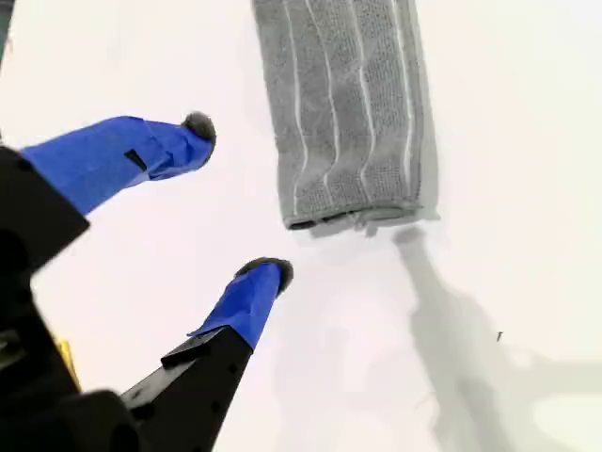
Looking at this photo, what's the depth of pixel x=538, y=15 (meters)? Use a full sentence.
The estimated depth of pixel x=538, y=15 from the camera is 0.191 m.
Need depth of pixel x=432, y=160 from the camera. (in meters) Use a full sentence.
Pixel x=432, y=160 lies at roughly 0.222 m from the camera.
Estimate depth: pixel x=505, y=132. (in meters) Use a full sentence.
The camera sees pixel x=505, y=132 at a depth of 0.204 m.
